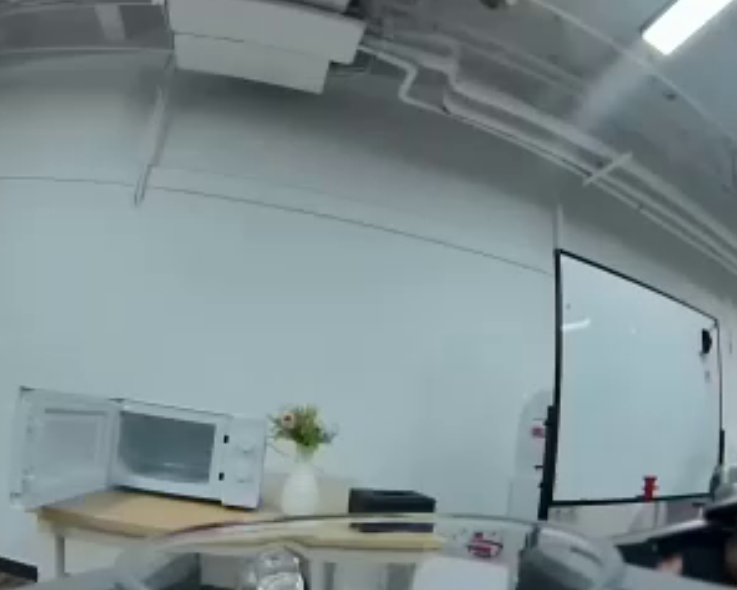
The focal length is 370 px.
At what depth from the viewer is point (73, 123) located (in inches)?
77.67

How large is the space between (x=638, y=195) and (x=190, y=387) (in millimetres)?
3138

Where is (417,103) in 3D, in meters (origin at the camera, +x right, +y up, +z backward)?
(0.277, 1.116, -2.131)

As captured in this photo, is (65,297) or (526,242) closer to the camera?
(65,297)

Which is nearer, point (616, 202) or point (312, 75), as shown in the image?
point (312, 75)

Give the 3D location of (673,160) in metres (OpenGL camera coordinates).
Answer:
(2.561, 1.253, -2.722)

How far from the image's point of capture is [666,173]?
2.679 meters

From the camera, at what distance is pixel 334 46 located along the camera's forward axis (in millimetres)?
1916

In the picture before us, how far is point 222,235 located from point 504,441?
6.542ft

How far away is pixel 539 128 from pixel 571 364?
66.80 inches

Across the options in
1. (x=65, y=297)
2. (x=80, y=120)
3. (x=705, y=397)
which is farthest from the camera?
(x=80, y=120)

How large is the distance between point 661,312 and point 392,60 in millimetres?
1818

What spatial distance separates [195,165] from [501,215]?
196.3cm

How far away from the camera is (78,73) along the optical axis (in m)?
2.091

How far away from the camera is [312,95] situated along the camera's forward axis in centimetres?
245.5

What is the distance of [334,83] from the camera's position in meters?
2.538

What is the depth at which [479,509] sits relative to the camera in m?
1.872

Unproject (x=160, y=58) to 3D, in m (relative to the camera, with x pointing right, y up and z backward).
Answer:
(-1.335, 1.619, -2.189)

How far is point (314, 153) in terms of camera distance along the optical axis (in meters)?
2.311

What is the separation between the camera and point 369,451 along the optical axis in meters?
1.829

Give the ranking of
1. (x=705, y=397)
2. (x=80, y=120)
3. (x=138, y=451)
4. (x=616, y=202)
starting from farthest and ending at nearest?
(x=616, y=202)
(x=80, y=120)
(x=705, y=397)
(x=138, y=451)

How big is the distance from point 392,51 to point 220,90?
113.0 cm

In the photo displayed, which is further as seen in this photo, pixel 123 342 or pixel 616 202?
pixel 616 202
